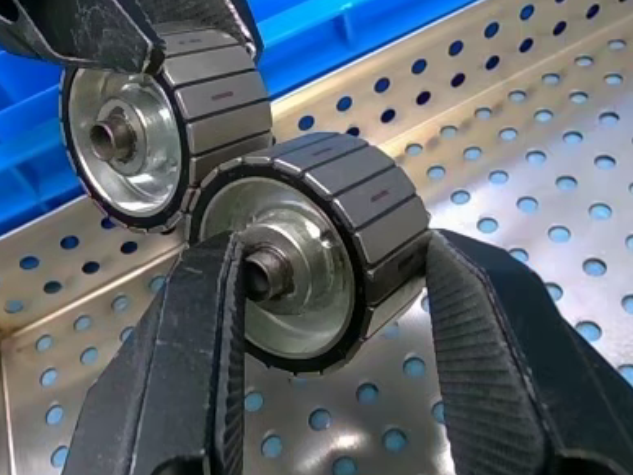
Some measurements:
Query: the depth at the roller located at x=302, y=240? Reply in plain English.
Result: The roller located at x=302, y=240 has a depth from the camera of 10.1 cm.
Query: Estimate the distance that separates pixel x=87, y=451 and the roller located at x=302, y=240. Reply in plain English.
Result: A string stretched from pixel x=87, y=451 to the roller located at x=302, y=240 would measure 4.8 cm.
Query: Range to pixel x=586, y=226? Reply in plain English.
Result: The distance between the lens and pixel x=586, y=226 is 20.6 cm.
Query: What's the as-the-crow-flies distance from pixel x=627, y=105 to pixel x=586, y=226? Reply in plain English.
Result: distance from pixel x=627, y=105 to pixel x=586, y=226 is roughly 5.6 cm
